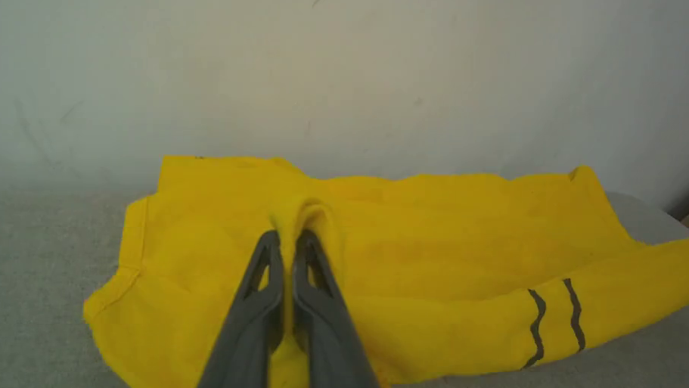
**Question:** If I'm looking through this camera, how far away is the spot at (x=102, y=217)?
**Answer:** 0.220 m.

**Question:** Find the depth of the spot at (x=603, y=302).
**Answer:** 0.253 m.

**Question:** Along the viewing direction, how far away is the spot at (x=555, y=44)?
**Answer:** 0.456 m.

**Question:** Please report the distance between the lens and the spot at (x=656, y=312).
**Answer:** 0.264 m.

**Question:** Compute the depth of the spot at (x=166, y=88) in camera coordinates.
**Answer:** 0.327 m.

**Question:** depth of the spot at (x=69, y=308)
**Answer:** 0.164 m.

